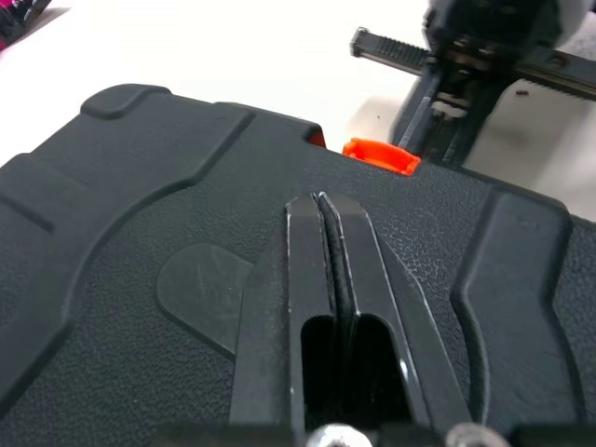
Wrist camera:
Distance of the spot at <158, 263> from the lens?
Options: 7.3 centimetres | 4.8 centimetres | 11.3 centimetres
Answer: 11.3 centimetres
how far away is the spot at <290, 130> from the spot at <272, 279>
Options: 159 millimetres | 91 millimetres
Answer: 91 millimetres
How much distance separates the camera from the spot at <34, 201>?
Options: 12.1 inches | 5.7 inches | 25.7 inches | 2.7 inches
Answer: 5.7 inches
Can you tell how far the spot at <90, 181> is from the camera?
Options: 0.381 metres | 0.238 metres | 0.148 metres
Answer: 0.148 metres
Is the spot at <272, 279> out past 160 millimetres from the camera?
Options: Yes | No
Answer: No
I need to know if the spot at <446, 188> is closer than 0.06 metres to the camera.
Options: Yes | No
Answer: No
